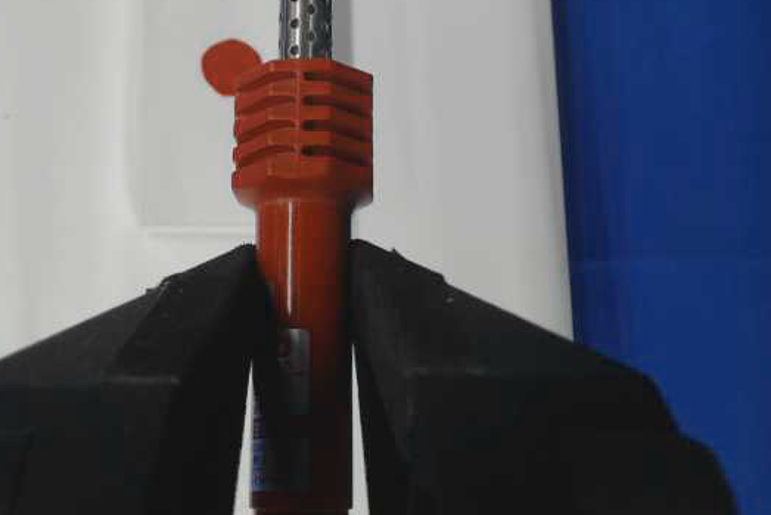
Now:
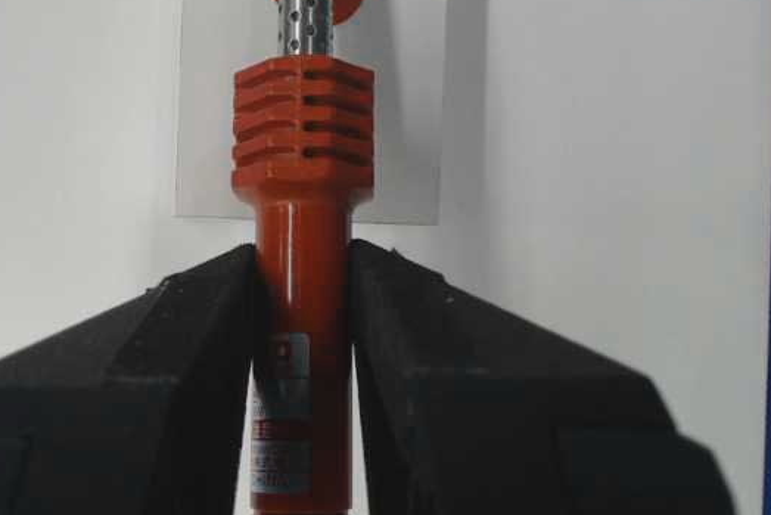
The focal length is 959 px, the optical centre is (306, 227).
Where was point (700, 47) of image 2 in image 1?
[506, 120]
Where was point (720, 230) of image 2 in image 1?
[530, 245]
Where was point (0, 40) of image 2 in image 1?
[22, 126]
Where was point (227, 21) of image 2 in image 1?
[177, 107]
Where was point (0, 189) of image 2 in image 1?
[21, 227]
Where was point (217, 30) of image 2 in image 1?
[170, 113]
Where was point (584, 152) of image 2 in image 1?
[430, 193]
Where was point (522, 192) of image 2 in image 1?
[388, 221]
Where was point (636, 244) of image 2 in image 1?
[471, 255]
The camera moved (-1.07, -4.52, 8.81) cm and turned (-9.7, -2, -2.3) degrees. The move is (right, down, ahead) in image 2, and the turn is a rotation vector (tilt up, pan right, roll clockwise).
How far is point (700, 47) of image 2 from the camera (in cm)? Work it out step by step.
In image 1: (506, 120)
Lens distortion: small
Without the rotation = (506, 120) rotated by (9.7, 2, 2.3) degrees = (556, -41)
Shift in x = 556 - 700 = -144 px
Pixels from centre = 556 - 306 = 250 px
Depth = (focal length * move right - pixels from centre * move ahead) / shift = (959 * (-1.07) - 250 * 8.81) / (-144) = (-1026.13 - 2202.5) / (-144) = -3228.63 / (-144) = 22.4 cm
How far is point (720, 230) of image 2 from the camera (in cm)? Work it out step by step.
In image 1: (530, 245)
Lens distortion: small
Without the rotation = (530, 245) rotated by (9.7, 2, 2.3) degrees = (571, 91)
Shift in x = 571 - 720 = -149 px
Pixels from centre = 571 - 306 = 265 px
Depth = (focal length * move right - pixels from centre * move ahead) / shift = (959 * (-1.07) - 265 * 8.81) / (-149) = (-1026.13 - 2334.65) / (-149) = -3360.78 / (-149) = 22.6 cm
